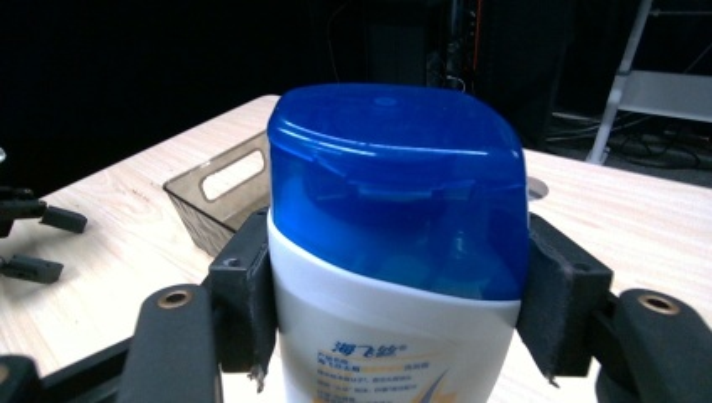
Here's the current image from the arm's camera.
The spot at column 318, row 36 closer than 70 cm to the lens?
No
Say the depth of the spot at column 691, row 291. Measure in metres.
0.281 m
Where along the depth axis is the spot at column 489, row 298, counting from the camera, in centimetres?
7.2 cm
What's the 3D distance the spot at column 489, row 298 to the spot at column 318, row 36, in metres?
1.326 m
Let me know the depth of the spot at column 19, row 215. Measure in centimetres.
39.3 cm
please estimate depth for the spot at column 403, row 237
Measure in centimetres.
6.3 cm
